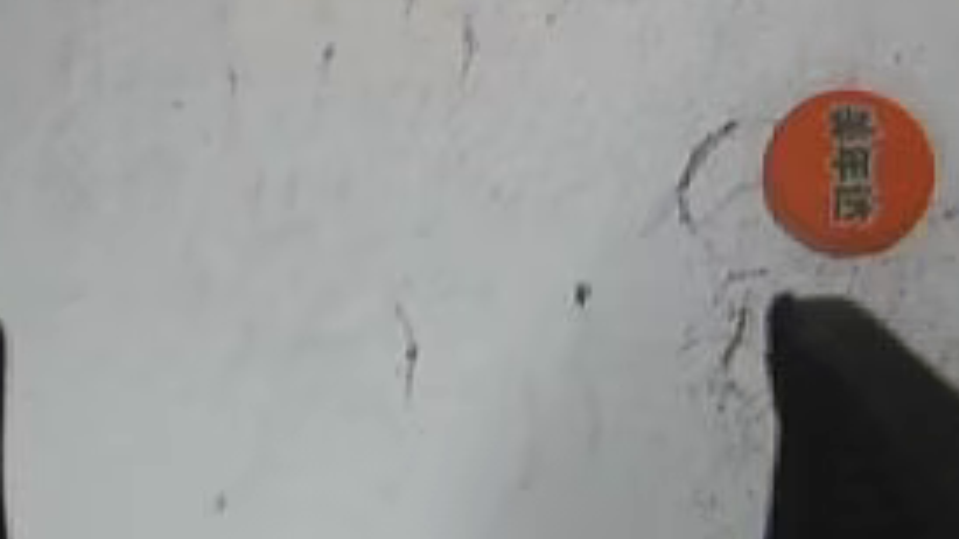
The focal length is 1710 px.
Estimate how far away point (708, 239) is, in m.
0.319
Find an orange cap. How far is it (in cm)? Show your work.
Position in the image: (852, 173)
Edge pixels: (764, 173), (932, 173)
Span in the image = 932 − 764 = 168 px
True span ≈ 2.9 cm
Distance = focal length × true span ÷ span in the image = 1710 × 2.9 ÷ 168 = 29.5 cm
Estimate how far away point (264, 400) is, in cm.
32.5
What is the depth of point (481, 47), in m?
0.336
